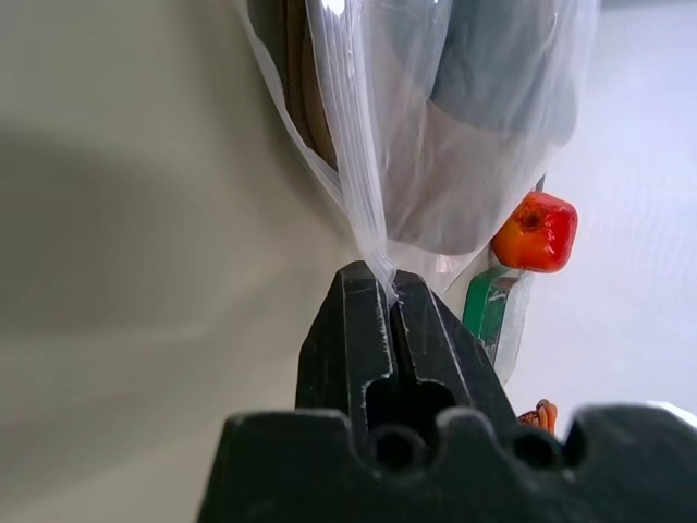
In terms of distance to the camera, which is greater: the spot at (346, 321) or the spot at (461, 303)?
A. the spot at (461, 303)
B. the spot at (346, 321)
A
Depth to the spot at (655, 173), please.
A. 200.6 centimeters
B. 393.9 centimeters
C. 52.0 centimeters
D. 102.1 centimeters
C
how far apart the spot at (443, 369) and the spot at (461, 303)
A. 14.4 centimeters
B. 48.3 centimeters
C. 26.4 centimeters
C
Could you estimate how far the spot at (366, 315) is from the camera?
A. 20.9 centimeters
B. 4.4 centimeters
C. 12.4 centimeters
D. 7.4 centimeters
D
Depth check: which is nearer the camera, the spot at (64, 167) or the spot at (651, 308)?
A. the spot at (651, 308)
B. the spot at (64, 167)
B
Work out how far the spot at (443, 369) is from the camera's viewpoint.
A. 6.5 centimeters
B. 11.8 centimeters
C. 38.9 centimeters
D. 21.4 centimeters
A
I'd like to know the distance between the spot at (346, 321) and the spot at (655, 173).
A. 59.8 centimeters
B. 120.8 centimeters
A
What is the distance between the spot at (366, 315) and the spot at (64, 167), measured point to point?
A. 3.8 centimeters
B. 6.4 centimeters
B
